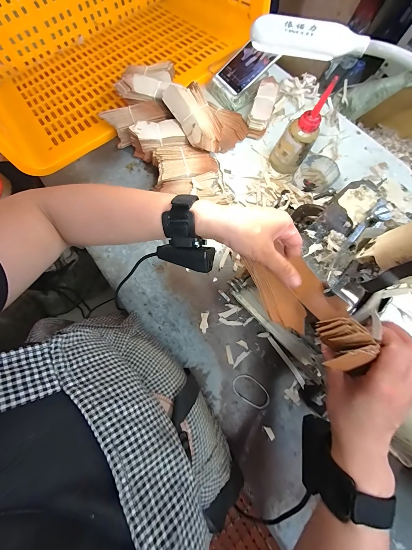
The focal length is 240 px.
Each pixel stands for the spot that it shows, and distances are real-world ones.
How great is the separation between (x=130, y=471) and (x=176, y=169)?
41.7 centimetres

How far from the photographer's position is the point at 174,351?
1.420ft

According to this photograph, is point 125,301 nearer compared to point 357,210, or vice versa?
point 357,210

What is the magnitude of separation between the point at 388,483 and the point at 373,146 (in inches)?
21.94

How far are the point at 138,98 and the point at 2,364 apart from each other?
0.47 m

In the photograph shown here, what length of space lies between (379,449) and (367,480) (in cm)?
2.8

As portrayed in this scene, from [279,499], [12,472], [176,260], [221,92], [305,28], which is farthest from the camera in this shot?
[221,92]

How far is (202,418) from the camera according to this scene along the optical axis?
0.32 m

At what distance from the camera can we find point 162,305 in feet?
1.45

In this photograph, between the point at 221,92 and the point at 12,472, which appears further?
the point at 221,92

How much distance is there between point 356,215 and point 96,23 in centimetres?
80.9

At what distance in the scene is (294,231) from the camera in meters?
0.28

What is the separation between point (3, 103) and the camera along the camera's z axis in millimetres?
464

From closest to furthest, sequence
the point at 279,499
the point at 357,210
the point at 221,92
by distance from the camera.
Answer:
the point at 357,210 < the point at 279,499 < the point at 221,92

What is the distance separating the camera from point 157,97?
418 mm

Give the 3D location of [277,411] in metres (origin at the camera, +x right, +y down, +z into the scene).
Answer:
(0.109, 0.209, 0.425)

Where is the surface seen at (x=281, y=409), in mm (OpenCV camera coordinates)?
(116, 206, 426)

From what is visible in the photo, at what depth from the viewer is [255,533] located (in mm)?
552

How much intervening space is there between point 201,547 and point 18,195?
1.132 feet

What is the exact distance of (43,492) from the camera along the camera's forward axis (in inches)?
5.99

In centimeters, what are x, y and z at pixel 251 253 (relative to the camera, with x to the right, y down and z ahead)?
(4.7, -2.7, 26.9)

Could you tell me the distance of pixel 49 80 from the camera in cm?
52.7

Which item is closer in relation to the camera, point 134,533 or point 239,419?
point 134,533
